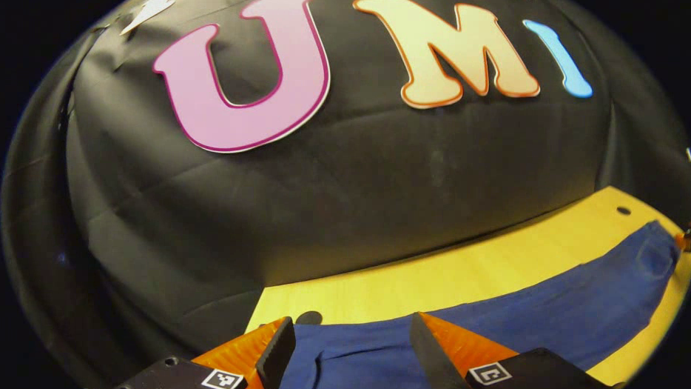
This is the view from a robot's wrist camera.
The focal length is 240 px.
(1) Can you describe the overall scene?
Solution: A gripper with two fingers reaches toward a blue piece of fabric lying on a yellowish wooden surface. Behind it hangs a dark backdrop with large, colorful letters on it. The view is wide and curved, with dark corners.
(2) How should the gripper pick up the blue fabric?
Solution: Pinch a loose edge or fold gently between the fingers and lift slowly so it doesn't snag or drag.
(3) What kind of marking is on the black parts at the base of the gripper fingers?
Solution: Square black-and-white tags
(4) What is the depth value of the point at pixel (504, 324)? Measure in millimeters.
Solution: ~237 millimeters
